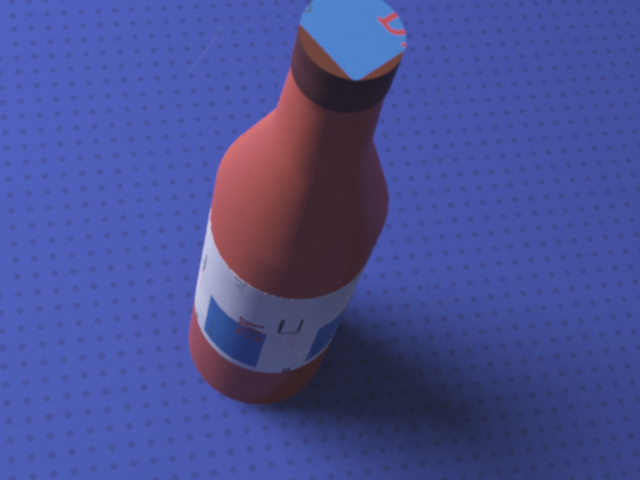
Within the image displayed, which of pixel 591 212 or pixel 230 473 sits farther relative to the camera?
pixel 591 212

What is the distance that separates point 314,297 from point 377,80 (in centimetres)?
11.5

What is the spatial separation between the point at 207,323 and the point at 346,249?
99 mm

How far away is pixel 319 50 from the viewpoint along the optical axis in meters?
0.338

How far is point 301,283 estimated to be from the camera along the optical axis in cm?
42.0

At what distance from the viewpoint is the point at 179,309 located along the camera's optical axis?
1.796 ft

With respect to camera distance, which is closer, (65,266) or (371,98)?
(371,98)

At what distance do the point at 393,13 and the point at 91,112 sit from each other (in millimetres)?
268

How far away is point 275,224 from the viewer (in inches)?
15.72

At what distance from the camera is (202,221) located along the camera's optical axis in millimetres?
568

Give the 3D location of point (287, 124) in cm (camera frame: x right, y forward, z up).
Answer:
(-1.0, 37.0, 3.4)

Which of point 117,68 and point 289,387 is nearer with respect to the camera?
point 289,387

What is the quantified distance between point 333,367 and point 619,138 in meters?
0.197

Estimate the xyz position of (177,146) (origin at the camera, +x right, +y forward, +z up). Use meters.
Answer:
(-0.067, 0.583, 0.044)

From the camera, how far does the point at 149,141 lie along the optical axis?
1.909 feet

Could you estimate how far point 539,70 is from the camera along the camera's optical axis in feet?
2.088

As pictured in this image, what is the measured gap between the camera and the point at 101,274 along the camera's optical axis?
549 mm

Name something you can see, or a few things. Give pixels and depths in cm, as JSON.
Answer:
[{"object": "bottle", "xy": [297, 209], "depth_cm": 39.3}]
